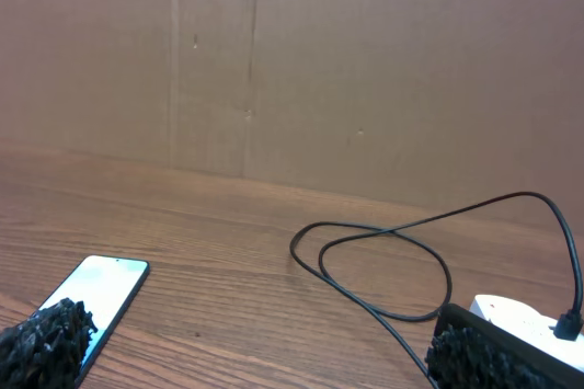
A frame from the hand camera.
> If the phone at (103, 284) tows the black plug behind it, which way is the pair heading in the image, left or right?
Left
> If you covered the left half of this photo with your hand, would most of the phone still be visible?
No
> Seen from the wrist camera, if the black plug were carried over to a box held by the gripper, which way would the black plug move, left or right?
Left
